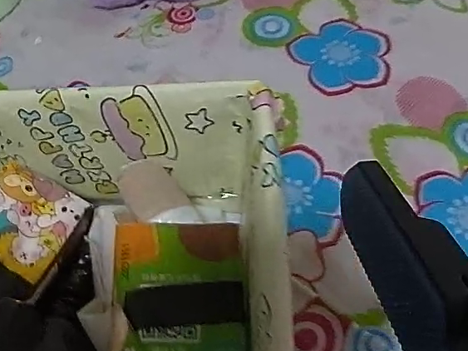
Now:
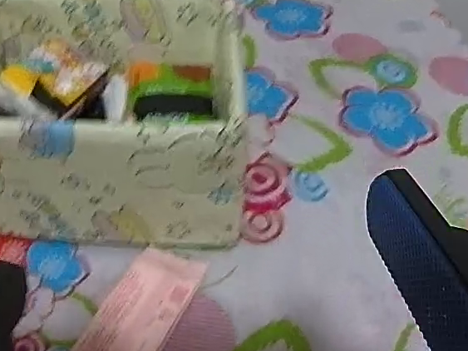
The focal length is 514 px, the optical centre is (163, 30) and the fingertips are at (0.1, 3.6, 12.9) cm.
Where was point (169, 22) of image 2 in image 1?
[175, 131]
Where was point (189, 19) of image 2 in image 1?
[203, 127]
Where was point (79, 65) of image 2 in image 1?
[48, 206]
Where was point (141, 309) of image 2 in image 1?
out of view
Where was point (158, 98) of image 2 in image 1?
[160, 294]
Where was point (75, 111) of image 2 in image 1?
[46, 285]
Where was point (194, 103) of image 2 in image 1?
[215, 296]
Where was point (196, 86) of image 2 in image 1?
[217, 269]
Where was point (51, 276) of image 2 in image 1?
out of view
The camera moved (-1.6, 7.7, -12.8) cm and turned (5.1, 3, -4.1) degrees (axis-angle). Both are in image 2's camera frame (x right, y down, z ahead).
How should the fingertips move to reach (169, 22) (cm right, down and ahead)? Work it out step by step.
Same point in image 1: (175, 131)
Lens distortion: small
With the camera's turn undone = (175, 131) rotated by (-5.1, -3, 4.1) degrees = (139, 179)
Parallax in y = 179 − 22 = 157 px
Pixels from centre = 179 − 30 = 149 px
Depth = (focal length × move down − pixels from centre × move ahead) ÷ parallax = (514 × 7.7 − 149 × (-12.8)) ÷ 157 = (3957.8 − (-1907.2)) ÷ 157 = 5865 ÷ 157 = 37.4 cm
Right of the camera = (x − centre x) × depth ÷ focal length = (169 − 163) × 37.4 ÷ 514 = 0.4 cm
Down from the camera = (y − centre y) × depth ÷ focal length = (22 − 30) × 37.4 ÷ 514 = -0.6 cm
Offset = (right, down, depth) − fingertips = (0.4, -0.6, 37.4) − (0.1, 3.6, 12.9) = (0.3, -4.2, 24.5) cm
Between the fingers? no
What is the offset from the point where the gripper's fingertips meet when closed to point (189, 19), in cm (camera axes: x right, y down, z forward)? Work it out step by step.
Same point in image 1: (203, 127)
Lens distortion: small
With the camera's turn undone = (203, 127) rotated by (-5.1, -3, 4.1) degrees = (168, 177)
Parallax in y = 177 − 19 = 158 px
Pixels from centre = 177 − 30 = 147 px
Depth = (focal length × move down − pixels from centre × move ahead) ÷ parallax = (514 × 7.7 − 147 × (-12.8)) ÷ 158 = (3957.8 − (-1881.6)) ÷ 158 = 5839.4 ÷ 158 = 37.0 cm
Right of the camera = (x − centre x) × depth ÷ focal length = (189 − 163) × 37.0 ÷ 514 = 1.9 cm
Down from the camera = (y − centre y) × depth ÷ focal length = (19 − 30) × 37.0 ÷ 514 = -0.8 cm
Offset = (right, down, depth) − fingertips = (1.9, -0.8, 37.0) − (0.1, 3.6, 12.9) = (1.8, -4.4, 24.1) cm
Between the fingers? no
